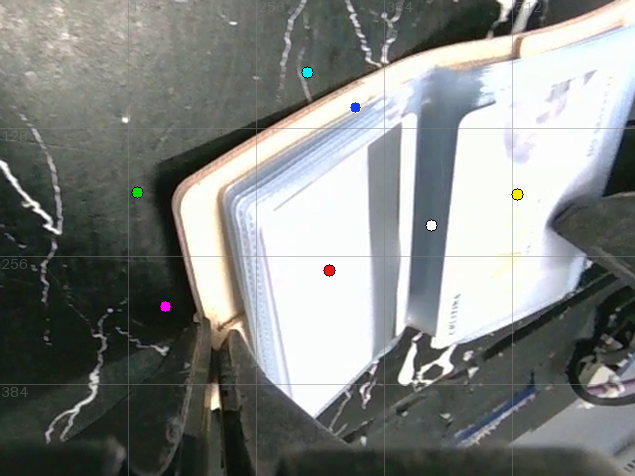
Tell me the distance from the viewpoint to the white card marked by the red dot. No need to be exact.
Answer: 153mm
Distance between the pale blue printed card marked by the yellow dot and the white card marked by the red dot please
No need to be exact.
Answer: 63mm
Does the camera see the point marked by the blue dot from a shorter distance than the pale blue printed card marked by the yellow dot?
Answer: Yes
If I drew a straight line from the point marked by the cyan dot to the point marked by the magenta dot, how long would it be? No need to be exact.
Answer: 65mm
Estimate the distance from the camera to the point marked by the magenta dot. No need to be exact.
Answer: 143mm
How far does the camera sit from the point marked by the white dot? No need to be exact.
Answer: 175mm
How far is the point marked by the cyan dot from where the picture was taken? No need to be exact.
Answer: 136mm
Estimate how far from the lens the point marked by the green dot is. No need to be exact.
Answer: 121mm
